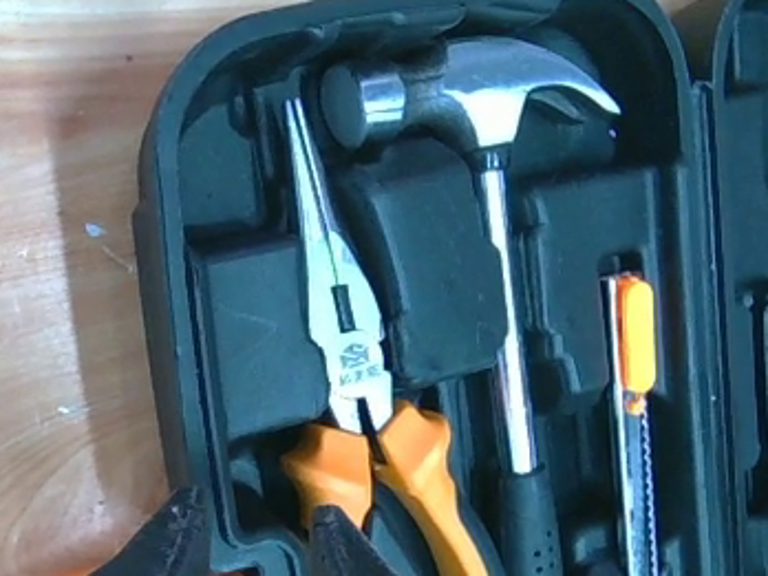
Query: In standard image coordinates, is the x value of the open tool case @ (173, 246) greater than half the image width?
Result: no
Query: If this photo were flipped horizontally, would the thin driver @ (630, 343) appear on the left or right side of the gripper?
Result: left
